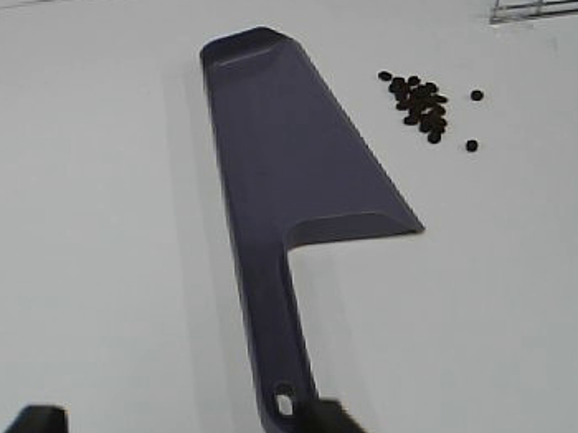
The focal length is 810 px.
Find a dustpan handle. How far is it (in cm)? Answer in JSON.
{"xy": [284, 366], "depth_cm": 34.8}
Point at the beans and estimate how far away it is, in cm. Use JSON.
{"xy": [421, 103], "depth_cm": 44.6}
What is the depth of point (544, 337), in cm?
35.0
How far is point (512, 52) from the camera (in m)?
0.472
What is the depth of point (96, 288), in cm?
38.6
